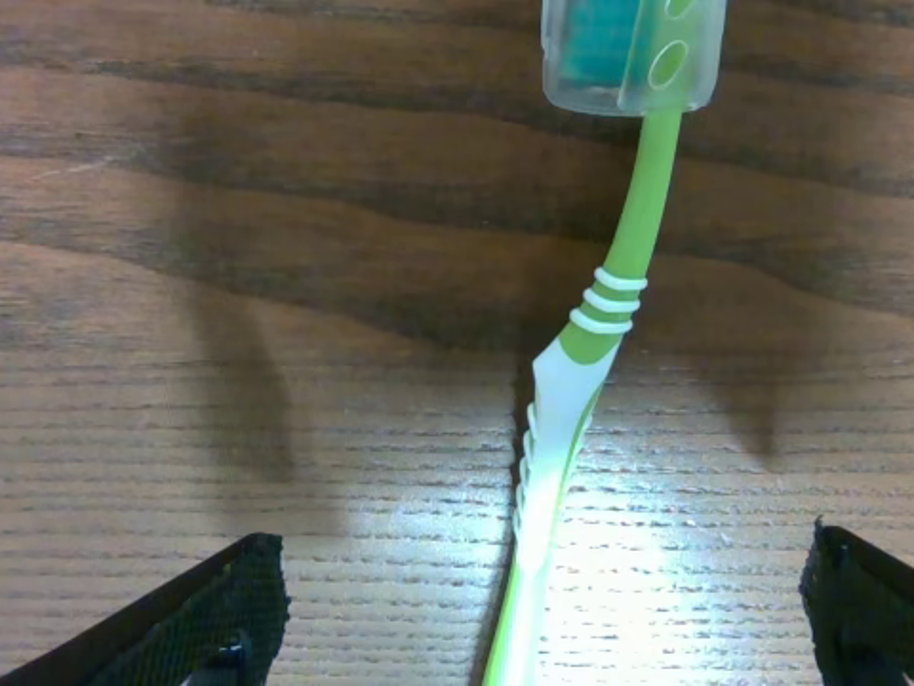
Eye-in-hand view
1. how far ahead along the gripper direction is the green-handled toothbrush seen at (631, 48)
Approximately 0.02 m.
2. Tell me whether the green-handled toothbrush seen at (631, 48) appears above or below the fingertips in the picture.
Above.
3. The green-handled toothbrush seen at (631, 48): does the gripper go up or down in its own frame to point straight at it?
Up.
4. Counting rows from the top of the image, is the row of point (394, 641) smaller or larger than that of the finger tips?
Larger.
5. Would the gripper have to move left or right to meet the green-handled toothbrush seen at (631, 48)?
right
